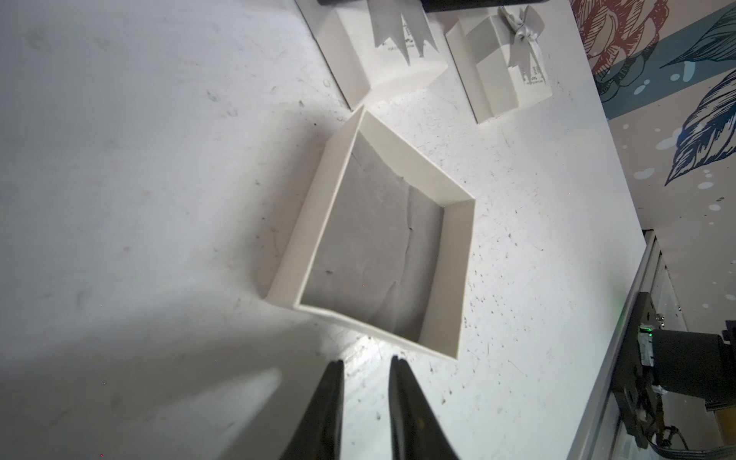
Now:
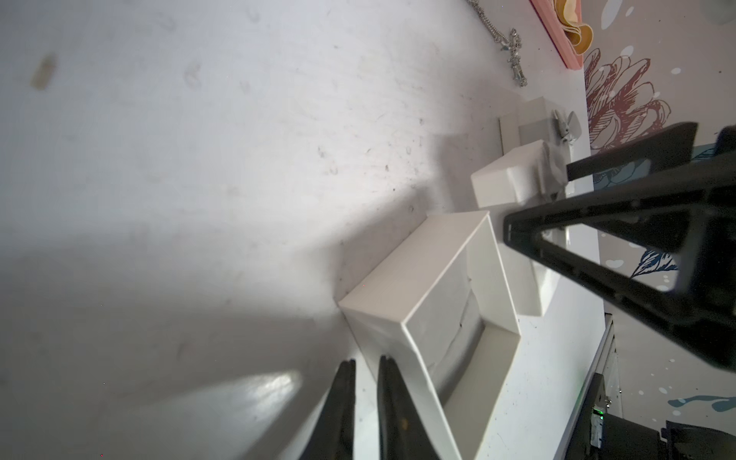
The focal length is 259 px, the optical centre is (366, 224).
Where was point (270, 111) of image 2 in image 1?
[142, 63]
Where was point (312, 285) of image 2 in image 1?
[232, 225]
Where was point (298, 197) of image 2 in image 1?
[194, 142]
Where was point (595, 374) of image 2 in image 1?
[639, 293]
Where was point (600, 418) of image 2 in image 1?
[649, 335]
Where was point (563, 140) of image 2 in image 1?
[519, 38]
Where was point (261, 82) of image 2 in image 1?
[124, 37]
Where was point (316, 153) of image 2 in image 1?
[206, 97]
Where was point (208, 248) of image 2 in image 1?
[97, 199]
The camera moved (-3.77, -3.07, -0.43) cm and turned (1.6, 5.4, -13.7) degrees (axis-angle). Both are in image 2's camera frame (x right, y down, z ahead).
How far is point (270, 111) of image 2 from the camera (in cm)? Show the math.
Match in image 1: (142, 63)
Lens distortion: small, but non-square pixels can throw off triangulation
Depth: about 8.6 cm
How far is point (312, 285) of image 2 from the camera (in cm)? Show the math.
Match in image 1: (232, 225)
Lens distortion: small
Corrected for the turn = (232, 225) rotated by (-1.6, -5.4, 13.7) degrees = (203, 196)
Parallax in x = 203 - 312 = -109 px
Pixels from centre = 203 - 366 = -163 px
Depth = (focal length * move right - pixels from centre * move ahead) / parallax = (259 * (-3.77) - (-163) * (-0.43)) / (-109) = (-976.43 - 70.09) / (-109) = -1046.52 / (-109) = 9.6 cm
